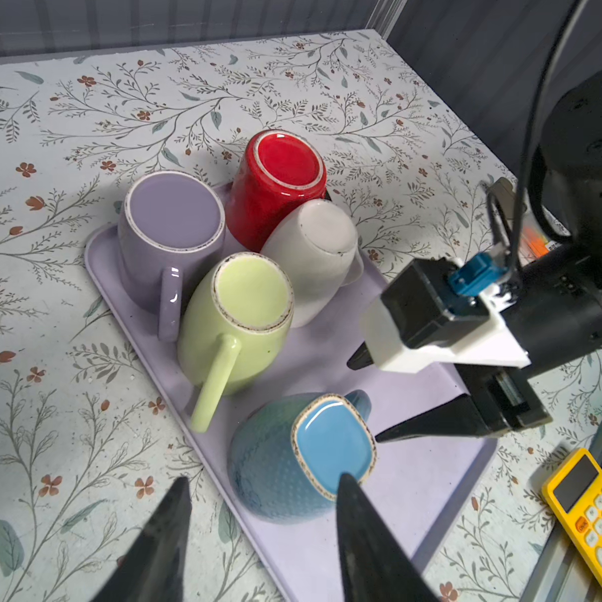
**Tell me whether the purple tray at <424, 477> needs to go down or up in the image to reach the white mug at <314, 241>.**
up

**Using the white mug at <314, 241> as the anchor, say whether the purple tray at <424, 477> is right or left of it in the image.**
right

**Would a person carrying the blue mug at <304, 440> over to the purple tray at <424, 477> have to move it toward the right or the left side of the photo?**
right

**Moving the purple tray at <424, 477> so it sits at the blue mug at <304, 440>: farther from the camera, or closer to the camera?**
closer

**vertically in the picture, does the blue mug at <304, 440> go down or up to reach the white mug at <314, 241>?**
up

